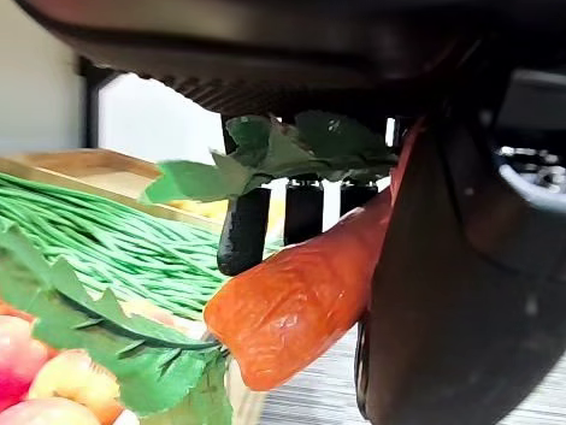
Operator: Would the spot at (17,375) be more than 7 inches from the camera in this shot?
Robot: Yes
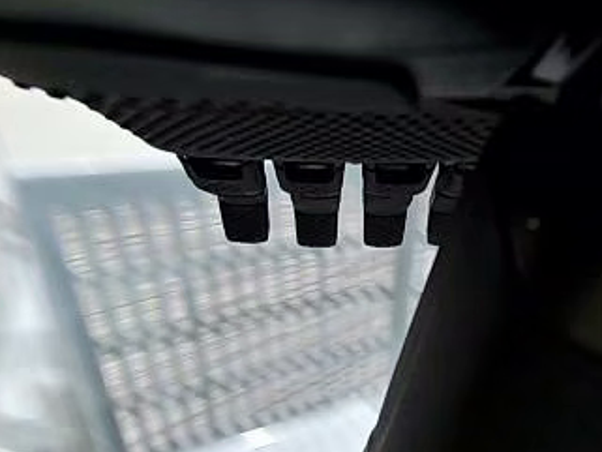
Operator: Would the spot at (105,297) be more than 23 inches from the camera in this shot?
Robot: No
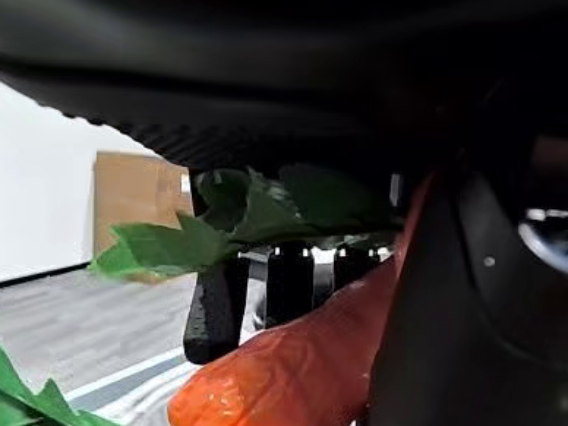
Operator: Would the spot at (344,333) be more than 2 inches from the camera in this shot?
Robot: Yes
